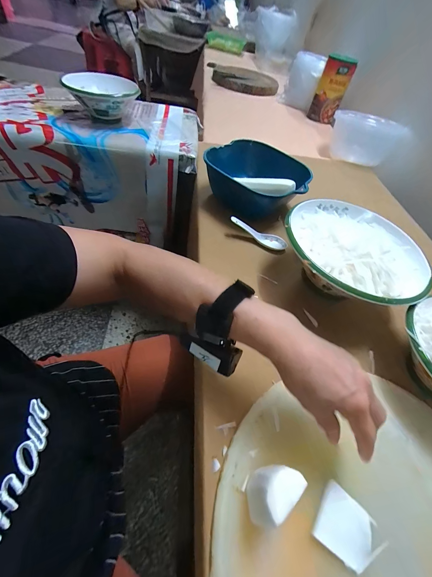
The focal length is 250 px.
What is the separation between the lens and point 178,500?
764 millimetres

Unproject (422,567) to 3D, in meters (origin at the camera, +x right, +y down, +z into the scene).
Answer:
(0.195, 0.264, 0.233)

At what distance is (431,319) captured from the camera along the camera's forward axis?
335 millimetres

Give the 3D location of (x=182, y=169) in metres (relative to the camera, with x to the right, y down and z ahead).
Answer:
(-0.087, -0.309, 0.641)

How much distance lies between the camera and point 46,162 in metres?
0.617

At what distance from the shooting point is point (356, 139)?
825 millimetres

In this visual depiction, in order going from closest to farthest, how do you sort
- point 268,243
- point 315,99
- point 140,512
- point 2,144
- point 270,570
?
point 270,570
point 268,243
point 2,144
point 140,512
point 315,99

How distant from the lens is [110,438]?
0.395 m

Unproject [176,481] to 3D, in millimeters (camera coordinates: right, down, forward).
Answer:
(-128, 621, 792)

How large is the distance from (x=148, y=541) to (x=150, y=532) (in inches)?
0.69

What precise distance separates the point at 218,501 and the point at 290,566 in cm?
8.0

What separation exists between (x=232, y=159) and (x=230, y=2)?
6.542ft

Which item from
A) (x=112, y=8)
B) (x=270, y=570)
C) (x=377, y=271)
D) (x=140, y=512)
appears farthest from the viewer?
(x=112, y=8)

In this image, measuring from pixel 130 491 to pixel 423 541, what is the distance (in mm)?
810

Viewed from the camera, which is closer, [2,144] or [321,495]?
[321,495]

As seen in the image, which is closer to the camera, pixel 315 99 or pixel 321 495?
pixel 321 495

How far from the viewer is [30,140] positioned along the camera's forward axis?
1.952 feet

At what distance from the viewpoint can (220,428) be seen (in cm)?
28.9

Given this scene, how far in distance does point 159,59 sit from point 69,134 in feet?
5.989

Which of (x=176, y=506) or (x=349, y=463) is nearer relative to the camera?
(x=349, y=463)

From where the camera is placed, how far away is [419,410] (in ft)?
1.081

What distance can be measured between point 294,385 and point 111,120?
81.3cm

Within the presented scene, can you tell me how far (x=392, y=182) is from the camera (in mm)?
814
